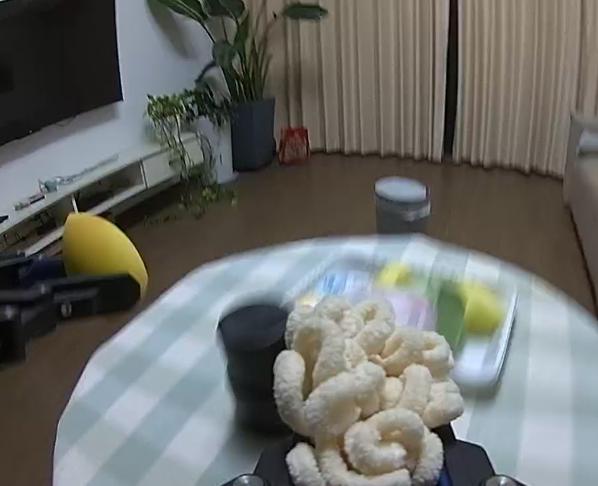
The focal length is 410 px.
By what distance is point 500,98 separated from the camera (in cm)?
243.4

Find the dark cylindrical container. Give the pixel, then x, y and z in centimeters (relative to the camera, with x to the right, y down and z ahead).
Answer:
(255, 358), at (-3.5, 9.0, 30.7)

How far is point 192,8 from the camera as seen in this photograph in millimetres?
2275

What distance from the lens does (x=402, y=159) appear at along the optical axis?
9.421ft

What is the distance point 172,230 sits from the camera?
2.096 meters

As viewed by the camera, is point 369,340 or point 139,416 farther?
point 139,416

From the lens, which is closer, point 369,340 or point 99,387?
point 369,340

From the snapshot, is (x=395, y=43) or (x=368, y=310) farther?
(x=395, y=43)

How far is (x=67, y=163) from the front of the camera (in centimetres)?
196.9

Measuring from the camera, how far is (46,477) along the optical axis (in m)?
0.806

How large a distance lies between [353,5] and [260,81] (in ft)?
2.928

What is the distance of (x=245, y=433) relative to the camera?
1.142 ft

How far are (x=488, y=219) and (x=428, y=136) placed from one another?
1175mm

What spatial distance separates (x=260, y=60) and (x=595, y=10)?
2.355 metres

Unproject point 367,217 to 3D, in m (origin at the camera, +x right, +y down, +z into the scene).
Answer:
(0.327, -0.125, 1.940)

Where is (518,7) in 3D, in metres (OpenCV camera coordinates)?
(1.352, -1.679, 2.096)

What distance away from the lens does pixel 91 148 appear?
210.1 centimetres

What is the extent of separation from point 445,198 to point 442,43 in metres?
1.228
